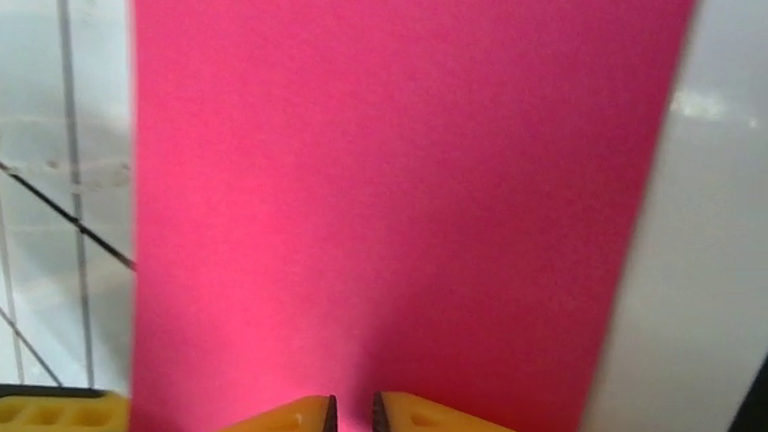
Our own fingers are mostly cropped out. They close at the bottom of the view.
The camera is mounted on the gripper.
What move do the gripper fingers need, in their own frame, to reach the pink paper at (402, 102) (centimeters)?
Right by 0.7 centimeters / up by 5.3 centimeters / forward by 1.6 centimeters

